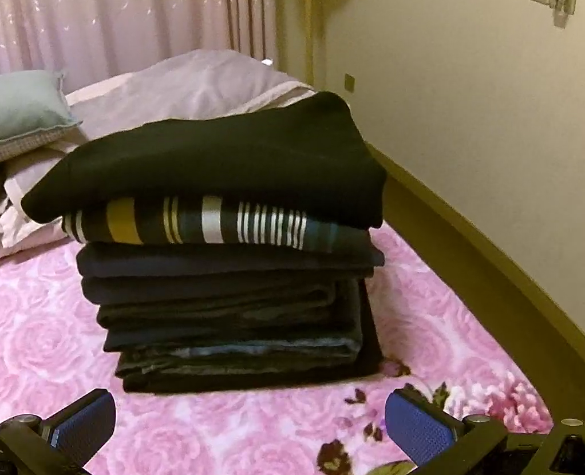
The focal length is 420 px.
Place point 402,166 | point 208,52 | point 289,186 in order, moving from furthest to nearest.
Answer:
point 402,166 > point 208,52 > point 289,186

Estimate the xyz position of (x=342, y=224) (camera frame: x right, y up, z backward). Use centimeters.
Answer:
(5.2, 1.5, -44.9)

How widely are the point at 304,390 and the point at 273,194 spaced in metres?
0.279

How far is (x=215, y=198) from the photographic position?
439mm

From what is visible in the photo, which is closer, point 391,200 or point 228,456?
point 228,456

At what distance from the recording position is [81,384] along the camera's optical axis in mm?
514

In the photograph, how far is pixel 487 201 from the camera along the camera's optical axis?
1509 mm

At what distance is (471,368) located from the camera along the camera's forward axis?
0.575 m

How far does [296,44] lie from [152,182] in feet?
5.539

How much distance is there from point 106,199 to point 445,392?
1.649 feet

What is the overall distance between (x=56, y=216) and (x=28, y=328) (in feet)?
0.921

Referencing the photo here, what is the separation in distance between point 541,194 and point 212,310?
48.73 inches

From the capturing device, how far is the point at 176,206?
17.23 inches

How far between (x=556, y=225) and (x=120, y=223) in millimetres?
1350

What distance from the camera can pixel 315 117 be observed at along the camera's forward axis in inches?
21.18

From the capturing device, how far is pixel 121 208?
440 mm

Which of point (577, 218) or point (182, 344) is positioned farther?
point (577, 218)

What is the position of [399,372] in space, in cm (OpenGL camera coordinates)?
(15.6, -18.7, -57.3)

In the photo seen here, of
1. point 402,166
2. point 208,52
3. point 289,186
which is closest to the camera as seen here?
point 289,186

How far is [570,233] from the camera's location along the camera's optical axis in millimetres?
1194

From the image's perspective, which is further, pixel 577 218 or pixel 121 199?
pixel 577 218

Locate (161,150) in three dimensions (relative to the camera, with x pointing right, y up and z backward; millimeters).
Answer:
(-136, 94, -431)

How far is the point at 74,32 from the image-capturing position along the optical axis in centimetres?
140.4
